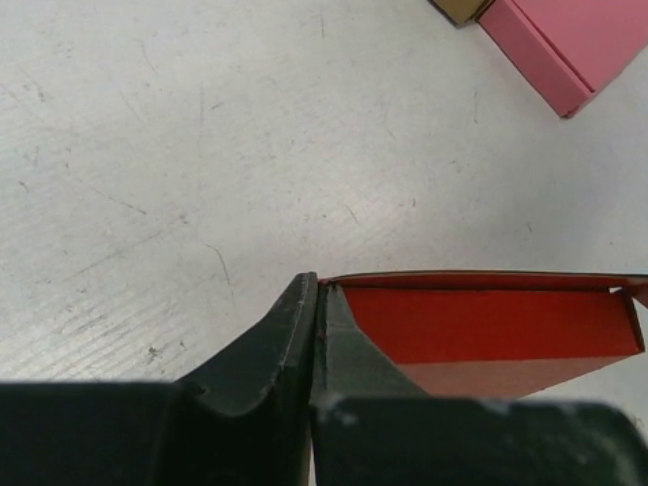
Distance, the surface at column 494, row 204 to the surface at column 418, row 167 (centimetres)?
4.9 cm.

How do the surface at column 270, row 139 and the pink box @ column 577, row 18 compare, which is closer to the camera?
The surface at column 270, row 139.

Which one is closer up, the surface at column 358, row 81 or the surface at column 439, row 288?
The surface at column 439, row 288.

